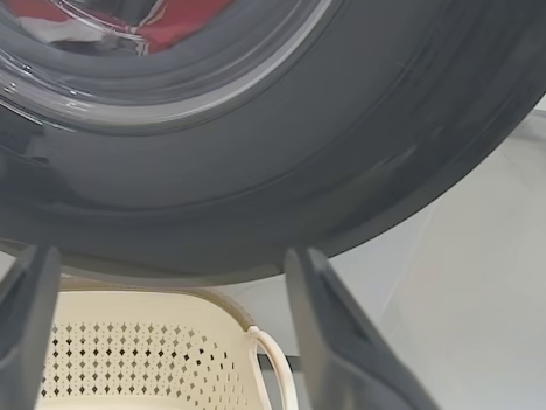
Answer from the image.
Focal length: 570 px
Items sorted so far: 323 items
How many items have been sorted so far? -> 323 items
Which lies at a shorter distance from the camera: the spot at 222,272 or the point at 194,11? -> The spot at 222,272
Check which of the spot at 123,89 and the spot at 541,397 is farther from the camera. -> The spot at 541,397
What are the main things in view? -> A round dark door with a clear window, a cream perforated basket, red and white material, and two gripper fingers.
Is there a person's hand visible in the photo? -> No, none is visible.
Please tell me the depth of the spot at 271,8 as seen from the camera. -> 39.0 centimeters
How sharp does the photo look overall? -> It is somewhat soft, with the gripper fingers in the foreground blurred.
